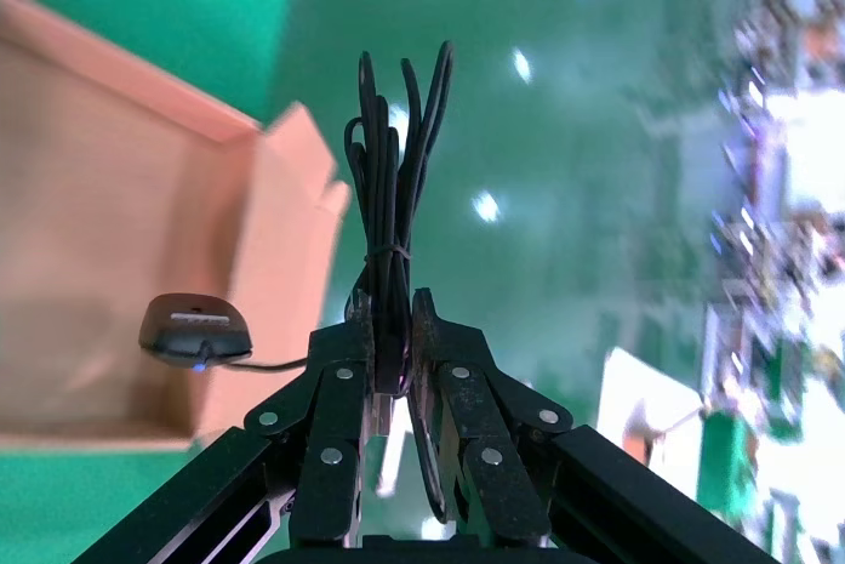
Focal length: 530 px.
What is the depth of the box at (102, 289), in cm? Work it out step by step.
Real span: about 24.5 cm
Edges: (45, 446), (179, 81)
Span in pixels = sqrt((179 - 45)^2 + (446 - 81)^2) = 389 px
Distance = focal length * real span / span in pixels = 530 * 24.5 / 389 = 33.4 cm
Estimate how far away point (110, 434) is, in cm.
34.0
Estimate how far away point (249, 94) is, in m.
0.440
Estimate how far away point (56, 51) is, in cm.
32.5
